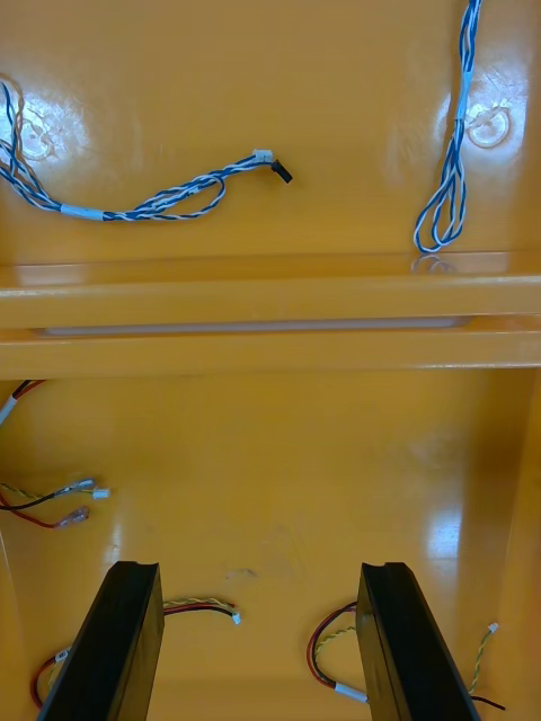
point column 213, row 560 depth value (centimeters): 26.1
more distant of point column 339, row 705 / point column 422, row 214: point column 339, row 705
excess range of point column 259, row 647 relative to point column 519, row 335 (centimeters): 11.9
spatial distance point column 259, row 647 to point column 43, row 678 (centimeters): 14.2
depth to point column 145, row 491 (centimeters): 24.8
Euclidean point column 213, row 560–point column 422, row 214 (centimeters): 22.0
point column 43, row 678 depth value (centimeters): 28.5
